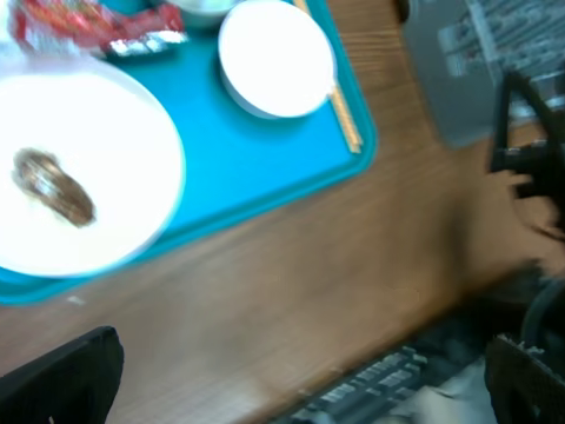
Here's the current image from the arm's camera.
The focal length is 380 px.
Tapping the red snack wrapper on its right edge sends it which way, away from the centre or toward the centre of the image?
away from the centre
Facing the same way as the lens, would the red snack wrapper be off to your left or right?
left
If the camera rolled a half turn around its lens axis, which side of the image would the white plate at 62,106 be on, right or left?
right
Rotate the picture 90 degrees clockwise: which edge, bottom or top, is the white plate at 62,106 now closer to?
top
